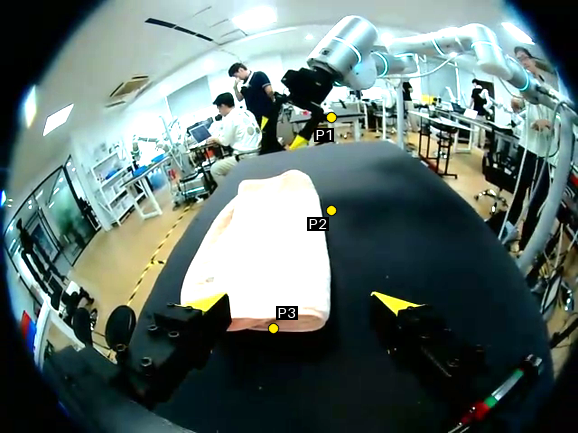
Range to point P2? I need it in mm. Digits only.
373

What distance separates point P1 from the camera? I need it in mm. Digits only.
1498

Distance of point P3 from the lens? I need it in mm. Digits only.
193

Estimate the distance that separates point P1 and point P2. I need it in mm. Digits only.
1469

